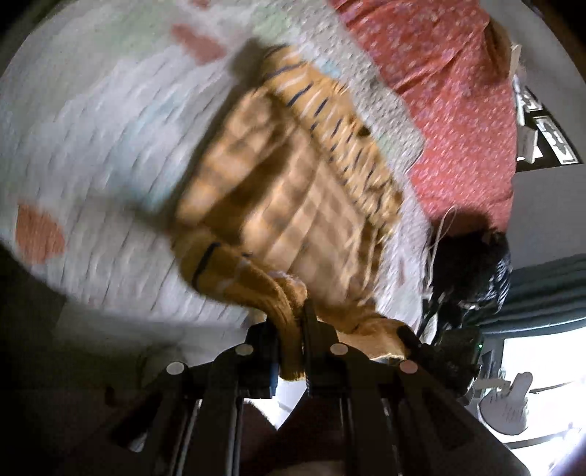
How far does the surface at [264, 327] lie from the point of view of this shot? [inches] Just the number. -> 3.8
How far does the surface at [316, 390] lie from the point of view of this shot? [inches] Just the number. -> 2.5
How far does the surface at [285, 120] lie from the point of view of this shot? [inches] Just the number. -> 9.4
How far does the surface at [438, 119] lie from the point of view of this shot? [inches] Just the number. -> 18.0
How far does the surface at [474, 309] lie from the point of view of this shot? [inches] Just the number. -> 35.6
